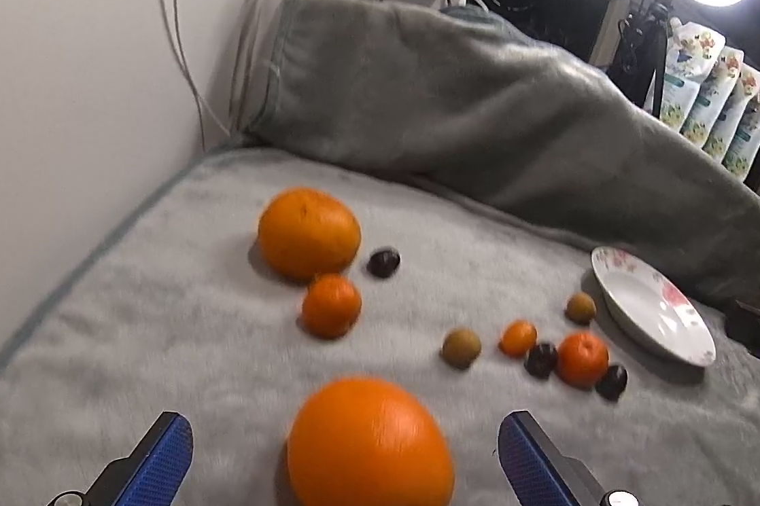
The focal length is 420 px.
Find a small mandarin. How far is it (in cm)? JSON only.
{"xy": [331, 306], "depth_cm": 24.1}
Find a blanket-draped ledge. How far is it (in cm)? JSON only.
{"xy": [491, 101], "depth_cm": 38.1}
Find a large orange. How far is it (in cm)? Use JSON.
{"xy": [370, 462], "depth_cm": 13.6}
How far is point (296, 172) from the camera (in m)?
0.423
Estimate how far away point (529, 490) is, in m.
0.088
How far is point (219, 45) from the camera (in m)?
0.357
